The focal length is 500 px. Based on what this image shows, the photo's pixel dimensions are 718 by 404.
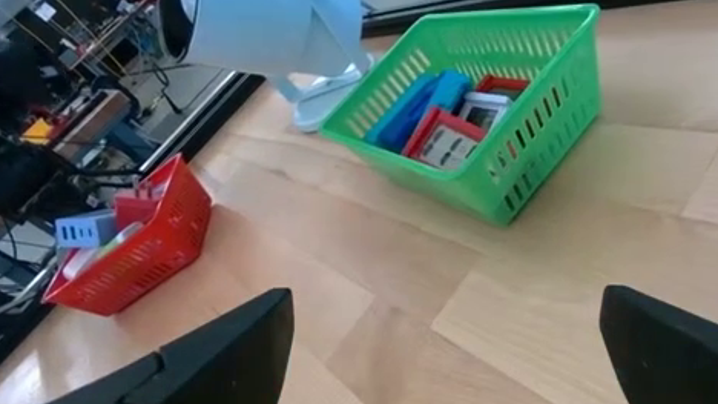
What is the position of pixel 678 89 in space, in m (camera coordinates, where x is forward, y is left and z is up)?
(0.239, -0.162, 0.057)

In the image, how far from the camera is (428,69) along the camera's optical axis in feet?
1.163

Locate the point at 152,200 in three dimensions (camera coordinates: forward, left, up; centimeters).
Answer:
(48.2, 19.0, 0.1)

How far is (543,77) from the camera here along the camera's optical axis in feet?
0.725

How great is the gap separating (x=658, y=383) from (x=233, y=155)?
553mm

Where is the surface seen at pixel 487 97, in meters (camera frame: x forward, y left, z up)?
(0.277, -0.073, 0.059)

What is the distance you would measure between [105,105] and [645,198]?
1.885m

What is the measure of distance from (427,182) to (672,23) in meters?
0.172

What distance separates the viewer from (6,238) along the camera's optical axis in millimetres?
1733

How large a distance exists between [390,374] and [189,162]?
1.735 ft

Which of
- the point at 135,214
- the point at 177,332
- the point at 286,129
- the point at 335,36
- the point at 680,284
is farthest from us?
the point at 286,129

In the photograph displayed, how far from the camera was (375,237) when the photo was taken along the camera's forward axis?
32.0cm

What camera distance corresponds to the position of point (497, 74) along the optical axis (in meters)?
0.317

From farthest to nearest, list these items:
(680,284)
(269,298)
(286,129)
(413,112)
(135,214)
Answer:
(286,129) → (135,214) → (413,112) → (680,284) → (269,298)

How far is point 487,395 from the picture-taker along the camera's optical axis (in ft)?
0.656

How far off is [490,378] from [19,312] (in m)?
0.633

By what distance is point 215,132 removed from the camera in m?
0.697

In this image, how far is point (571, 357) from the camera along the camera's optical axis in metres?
0.187

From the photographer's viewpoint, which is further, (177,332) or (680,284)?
(177,332)

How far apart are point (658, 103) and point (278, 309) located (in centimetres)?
23.3

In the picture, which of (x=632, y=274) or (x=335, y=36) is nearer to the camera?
(x=632, y=274)

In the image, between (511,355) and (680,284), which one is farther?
(511,355)

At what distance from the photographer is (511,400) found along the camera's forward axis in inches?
7.54
